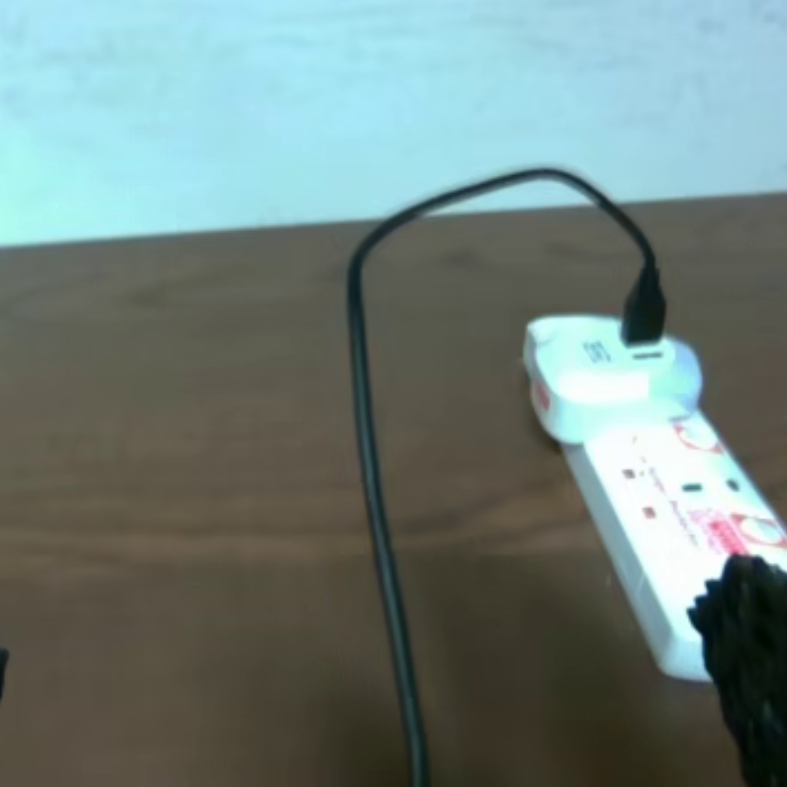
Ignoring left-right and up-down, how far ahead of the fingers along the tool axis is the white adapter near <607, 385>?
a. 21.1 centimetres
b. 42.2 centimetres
a
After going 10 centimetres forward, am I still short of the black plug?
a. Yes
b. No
a
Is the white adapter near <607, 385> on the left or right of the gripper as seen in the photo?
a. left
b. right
b
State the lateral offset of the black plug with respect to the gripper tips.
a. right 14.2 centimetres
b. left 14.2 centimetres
a
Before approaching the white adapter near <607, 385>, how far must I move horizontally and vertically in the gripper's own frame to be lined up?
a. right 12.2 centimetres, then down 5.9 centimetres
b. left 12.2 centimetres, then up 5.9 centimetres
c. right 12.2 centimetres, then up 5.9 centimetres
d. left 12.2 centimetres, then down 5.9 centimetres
a
